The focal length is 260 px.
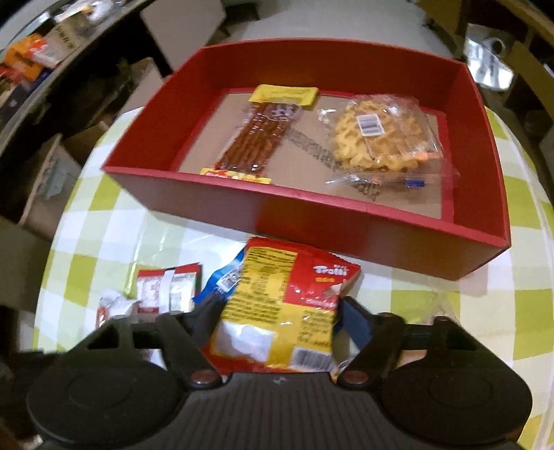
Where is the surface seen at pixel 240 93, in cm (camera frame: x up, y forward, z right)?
(17.6, 27.2, -4.7)

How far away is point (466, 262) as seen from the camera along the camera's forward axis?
0.12m

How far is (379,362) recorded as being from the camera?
0.202 ft

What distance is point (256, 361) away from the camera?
0.374 feet

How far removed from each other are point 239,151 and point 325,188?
8.9cm

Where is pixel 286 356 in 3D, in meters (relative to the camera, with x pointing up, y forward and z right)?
(-0.055, 0.114, 0.003)

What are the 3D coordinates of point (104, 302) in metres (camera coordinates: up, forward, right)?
(-0.049, 0.164, -0.138)

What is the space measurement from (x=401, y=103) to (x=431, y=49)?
92.0 cm

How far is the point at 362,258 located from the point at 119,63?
2.412ft

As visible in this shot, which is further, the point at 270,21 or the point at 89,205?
the point at 270,21

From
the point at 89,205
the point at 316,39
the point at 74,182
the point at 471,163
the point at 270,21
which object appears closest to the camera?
the point at 471,163

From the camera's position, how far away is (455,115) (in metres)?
0.18

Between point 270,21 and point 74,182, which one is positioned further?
point 270,21

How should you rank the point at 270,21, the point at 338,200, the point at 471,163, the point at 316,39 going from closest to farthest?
the point at 338,200 < the point at 471,163 < the point at 316,39 < the point at 270,21

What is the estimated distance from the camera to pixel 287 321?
120 mm

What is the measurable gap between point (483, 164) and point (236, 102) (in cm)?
25.8

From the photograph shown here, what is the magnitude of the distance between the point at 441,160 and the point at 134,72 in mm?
686

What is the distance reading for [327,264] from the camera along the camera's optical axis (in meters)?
0.15

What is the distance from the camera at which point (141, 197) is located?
0.20m

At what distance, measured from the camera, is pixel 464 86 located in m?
0.15

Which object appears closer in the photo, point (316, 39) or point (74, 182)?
point (316, 39)

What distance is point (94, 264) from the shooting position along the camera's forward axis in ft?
0.73

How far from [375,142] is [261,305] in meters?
0.14
